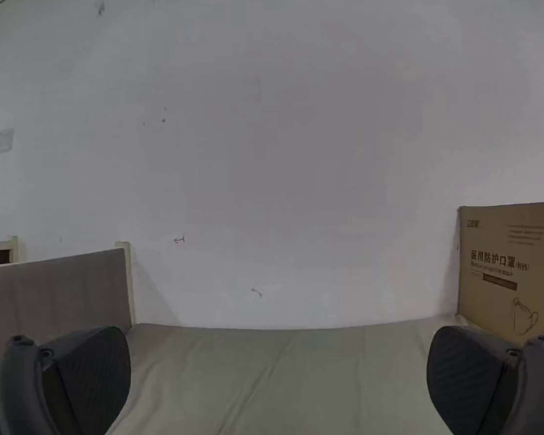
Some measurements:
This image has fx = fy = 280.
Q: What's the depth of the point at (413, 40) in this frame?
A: approx. 109.4 centimeters
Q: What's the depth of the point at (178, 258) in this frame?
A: approx. 116.9 centimeters
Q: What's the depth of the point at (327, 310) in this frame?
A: approx. 112.5 centimeters
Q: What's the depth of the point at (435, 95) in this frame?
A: approx. 109.0 centimeters
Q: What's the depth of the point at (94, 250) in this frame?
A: approx. 119.5 centimeters
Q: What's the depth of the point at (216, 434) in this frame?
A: approx. 48.4 centimeters
